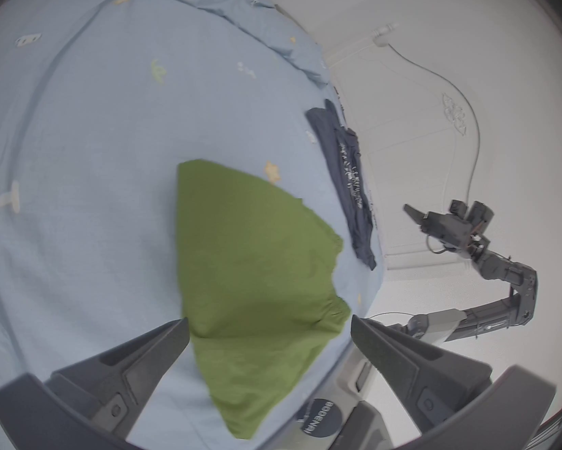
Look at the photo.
<question>Which is at less depth: pixel (127, 220) or pixel (372, 148)?</question>
<answer>pixel (127, 220)</answer>
<question>How far back from the lens is pixel (369, 282) (cm)? Just the number.</question>
<answer>59.8</answer>
<question>How much farther away does pixel (198, 150) sit than pixel (120, 152) (cm)? Just the number.</question>
<answer>6.8</answer>
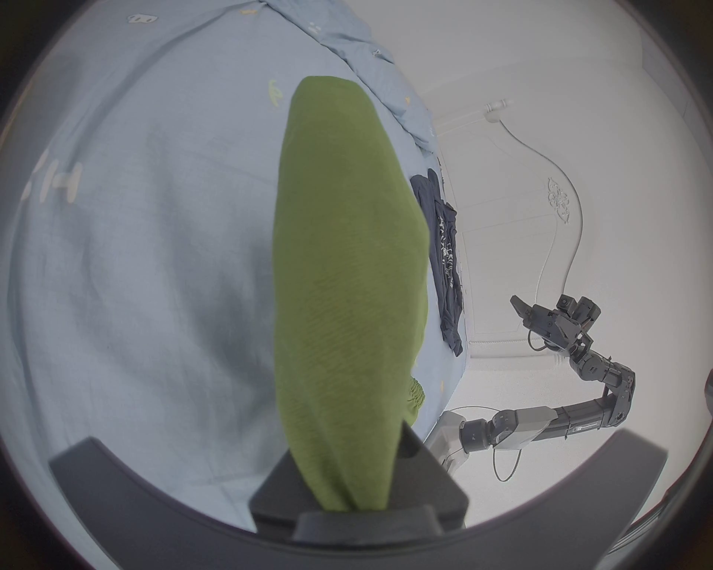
<question>Which is at less depth: pixel (526, 294) or pixel (223, 187)?</question>
<answer>pixel (223, 187)</answer>
<question>How far back from the lens is pixel (214, 323) (cm)? Just the number.</question>
<answer>10.8</answer>
<question>How much farther away does pixel (477, 185) sit than pixel (199, 360) (cm)? Just the number.</question>
<answer>72.5</answer>
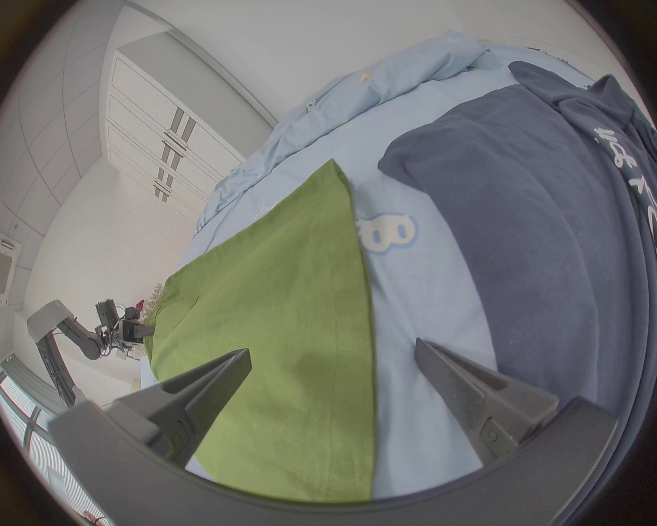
<question>Which is at less depth: pixel (186, 199) or pixel (337, 103)?</question>
<answer>pixel (337, 103)</answer>
<question>How far back from the lens is pixel (303, 425) (cm)? Just the number.</question>
<answer>7.5</answer>
<question>How much farther away does pixel (285, 113) sit than pixel (394, 183) (cm)? Just the number.</question>
<answer>102.2</answer>
